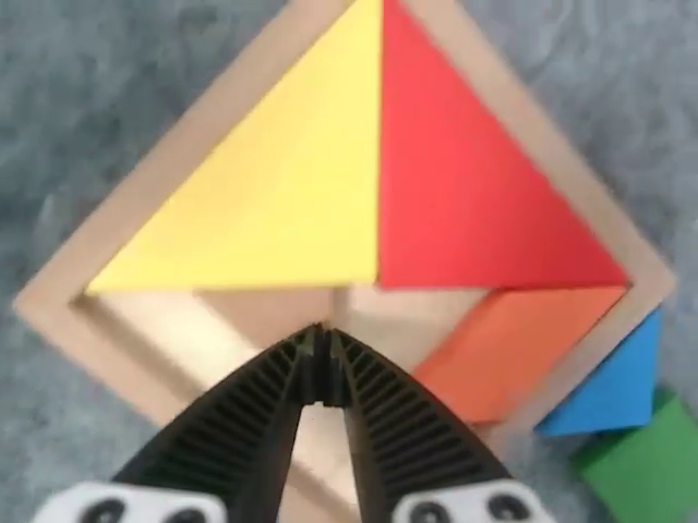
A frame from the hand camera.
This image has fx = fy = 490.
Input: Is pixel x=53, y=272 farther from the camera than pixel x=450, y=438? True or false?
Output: true
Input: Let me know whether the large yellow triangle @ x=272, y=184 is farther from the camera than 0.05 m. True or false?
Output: true
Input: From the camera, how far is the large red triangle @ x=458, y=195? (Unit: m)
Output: 0.120 m
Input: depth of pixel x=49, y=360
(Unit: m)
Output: 0.123 m
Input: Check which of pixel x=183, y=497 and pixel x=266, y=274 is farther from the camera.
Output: pixel x=266, y=274
